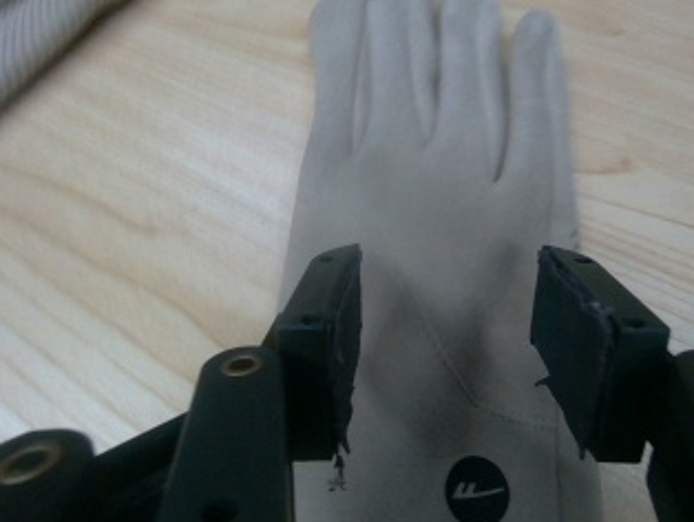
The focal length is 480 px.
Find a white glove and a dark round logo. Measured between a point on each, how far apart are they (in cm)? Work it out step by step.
White glove: at (436, 184), depth: about 14.9 cm
Dark round logo: at (476, 487), depth: about 9.8 cm
Offset across the image: about 7.1 cm
Depth offset = 14.9 - 9.8 = 5.1 cm
Distance = sqrt(offset across the image^2 + depth offset^2) = sqrt(7.1^2 + 5.1^2) = 8.7 cm
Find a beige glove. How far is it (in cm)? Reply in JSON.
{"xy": [1, 38], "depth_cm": 16.3}
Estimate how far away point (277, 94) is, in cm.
16.7
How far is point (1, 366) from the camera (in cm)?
12.8
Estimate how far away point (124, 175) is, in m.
0.152
